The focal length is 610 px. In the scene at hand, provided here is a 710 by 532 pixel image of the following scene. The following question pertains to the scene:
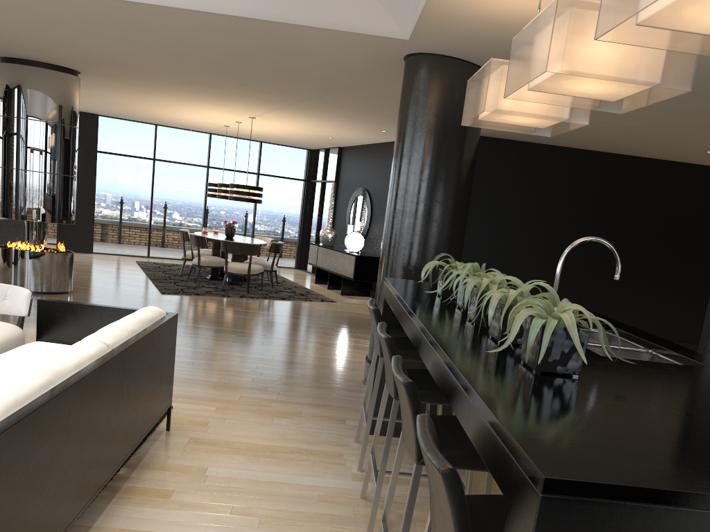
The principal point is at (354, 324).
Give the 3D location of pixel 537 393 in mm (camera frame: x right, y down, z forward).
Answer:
(470, 177, 1579)

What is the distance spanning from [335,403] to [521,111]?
257 cm

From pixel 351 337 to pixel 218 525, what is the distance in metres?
4.61

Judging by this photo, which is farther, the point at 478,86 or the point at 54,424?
the point at 478,86

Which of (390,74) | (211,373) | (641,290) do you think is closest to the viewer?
(211,373)

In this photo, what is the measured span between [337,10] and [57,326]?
2.90 m

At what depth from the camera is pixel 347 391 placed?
511 cm

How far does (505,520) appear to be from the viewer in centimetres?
120

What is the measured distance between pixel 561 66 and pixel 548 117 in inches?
37.2

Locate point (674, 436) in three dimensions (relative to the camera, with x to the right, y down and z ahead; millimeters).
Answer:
(708, 247, 1357)

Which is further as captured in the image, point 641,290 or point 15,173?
point 641,290

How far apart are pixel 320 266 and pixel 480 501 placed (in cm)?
1019

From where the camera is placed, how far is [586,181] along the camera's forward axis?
8784mm

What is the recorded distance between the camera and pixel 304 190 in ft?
45.8

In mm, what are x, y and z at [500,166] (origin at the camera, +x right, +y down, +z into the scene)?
(2074, -2247, 8697)

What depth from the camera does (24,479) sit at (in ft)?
6.18

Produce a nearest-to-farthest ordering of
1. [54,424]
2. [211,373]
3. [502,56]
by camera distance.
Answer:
[54,424] → [502,56] → [211,373]

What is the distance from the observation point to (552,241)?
8.92 m

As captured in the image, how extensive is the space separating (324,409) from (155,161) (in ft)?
32.1

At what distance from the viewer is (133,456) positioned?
339cm

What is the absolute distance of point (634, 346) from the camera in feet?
9.20

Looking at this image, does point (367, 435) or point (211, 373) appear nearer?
point (367, 435)

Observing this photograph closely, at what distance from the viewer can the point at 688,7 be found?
1542mm
